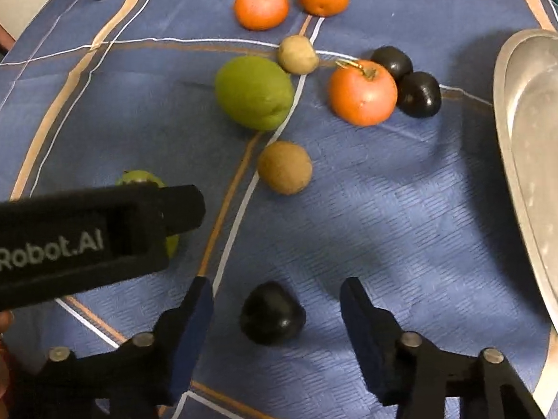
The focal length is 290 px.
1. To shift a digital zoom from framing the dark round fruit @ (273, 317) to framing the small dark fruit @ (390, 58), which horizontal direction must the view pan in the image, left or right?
Right
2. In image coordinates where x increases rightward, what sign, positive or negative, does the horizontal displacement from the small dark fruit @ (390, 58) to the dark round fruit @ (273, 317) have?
Negative
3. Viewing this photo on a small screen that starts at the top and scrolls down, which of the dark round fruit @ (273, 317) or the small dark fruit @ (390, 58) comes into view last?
The dark round fruit
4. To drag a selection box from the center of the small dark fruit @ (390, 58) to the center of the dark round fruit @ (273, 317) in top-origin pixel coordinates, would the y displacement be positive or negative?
Positive
